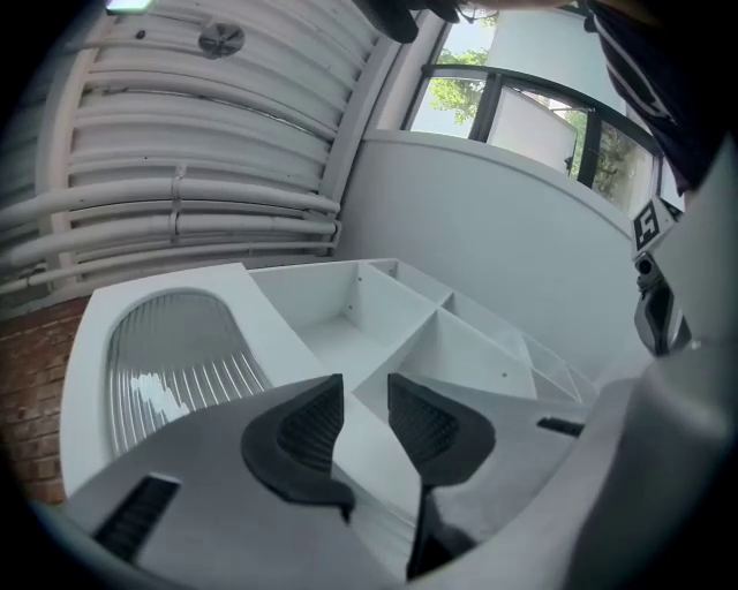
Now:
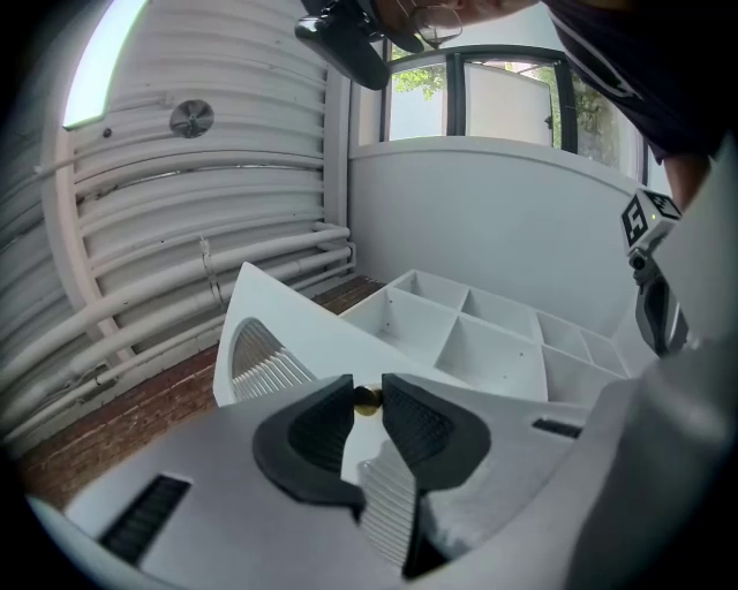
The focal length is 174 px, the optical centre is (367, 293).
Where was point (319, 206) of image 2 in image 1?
[317, 178]
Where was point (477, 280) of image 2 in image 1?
[463, 288]
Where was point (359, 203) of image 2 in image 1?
[359, 184]
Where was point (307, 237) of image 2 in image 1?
[292, 196]
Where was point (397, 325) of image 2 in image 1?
[360, 310]
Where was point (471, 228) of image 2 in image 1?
[467, 234]
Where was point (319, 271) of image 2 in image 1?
[295, 238]
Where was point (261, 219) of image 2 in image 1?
[252, 168]
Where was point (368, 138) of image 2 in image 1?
[388, 124]
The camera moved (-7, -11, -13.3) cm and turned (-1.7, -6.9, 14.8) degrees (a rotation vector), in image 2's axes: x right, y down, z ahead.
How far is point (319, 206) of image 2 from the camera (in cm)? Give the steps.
Same point in image 1: (317, 178)
Lens distortion: too large to triangulate
Depth ≈ 144.4 cm
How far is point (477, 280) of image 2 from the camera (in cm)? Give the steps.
Same point in image 1: (463, 288)
Lens distortion: too large to triangulate
Depth ≈ 102.5 cm
